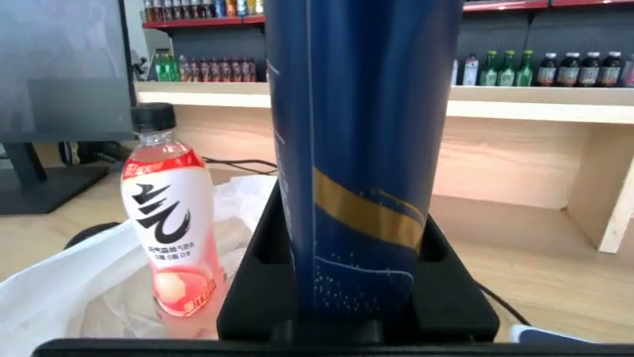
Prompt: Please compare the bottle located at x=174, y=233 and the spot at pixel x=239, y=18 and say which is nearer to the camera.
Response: the bottle located at x=174, y=233

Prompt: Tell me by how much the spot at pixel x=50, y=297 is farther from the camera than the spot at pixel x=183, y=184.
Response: 3.9 cm

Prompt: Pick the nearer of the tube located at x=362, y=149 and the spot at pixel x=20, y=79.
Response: the tube located at x=362, y=149

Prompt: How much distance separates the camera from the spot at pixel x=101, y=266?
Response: 28.2 cm

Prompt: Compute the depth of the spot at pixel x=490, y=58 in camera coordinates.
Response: 158.2 cm

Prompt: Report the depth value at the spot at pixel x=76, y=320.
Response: 27.8 cm

